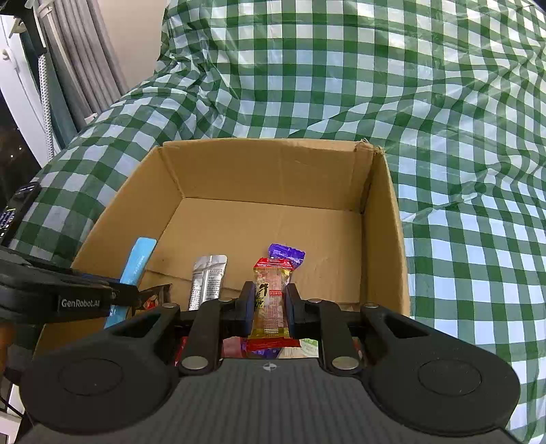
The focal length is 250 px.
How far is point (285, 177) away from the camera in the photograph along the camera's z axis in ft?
0.997

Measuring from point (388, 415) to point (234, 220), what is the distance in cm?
30.8

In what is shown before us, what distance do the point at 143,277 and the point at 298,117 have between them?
39.3cm

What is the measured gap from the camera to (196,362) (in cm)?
5.7

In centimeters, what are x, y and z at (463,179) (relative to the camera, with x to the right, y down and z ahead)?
(33.2, -8.3, 34.2)

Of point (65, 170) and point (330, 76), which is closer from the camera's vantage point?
point (65, 170)

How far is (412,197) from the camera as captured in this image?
0.352 meters

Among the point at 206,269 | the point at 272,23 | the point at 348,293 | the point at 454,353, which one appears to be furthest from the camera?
the point at 272,23

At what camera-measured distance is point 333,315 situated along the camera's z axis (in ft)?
0.280

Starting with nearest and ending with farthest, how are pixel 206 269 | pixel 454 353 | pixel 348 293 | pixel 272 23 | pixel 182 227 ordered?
pixel 454 353 < pixel 348 293 < pixel 206 269 < pixel 182 227 < pixel 272 23

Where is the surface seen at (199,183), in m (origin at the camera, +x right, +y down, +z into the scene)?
(-0.099, -0.062, 0.343)

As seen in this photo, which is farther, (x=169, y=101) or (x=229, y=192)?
(x=169, y=101)

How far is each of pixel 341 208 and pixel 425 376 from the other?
11.23 inches

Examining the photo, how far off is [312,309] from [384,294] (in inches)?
4.35

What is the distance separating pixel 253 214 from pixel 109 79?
808mm

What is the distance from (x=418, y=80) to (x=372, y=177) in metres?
0.295

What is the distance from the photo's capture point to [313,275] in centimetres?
26.9

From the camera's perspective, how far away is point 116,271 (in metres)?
0.246

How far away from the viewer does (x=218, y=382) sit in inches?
1.96

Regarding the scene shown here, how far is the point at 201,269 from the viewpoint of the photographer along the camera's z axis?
281 mm

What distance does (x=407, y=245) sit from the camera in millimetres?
305

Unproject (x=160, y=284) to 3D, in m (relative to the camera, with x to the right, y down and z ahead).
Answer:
(-0.132, 0.068, 0.282)

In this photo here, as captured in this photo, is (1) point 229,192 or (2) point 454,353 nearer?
(2) point 454,353
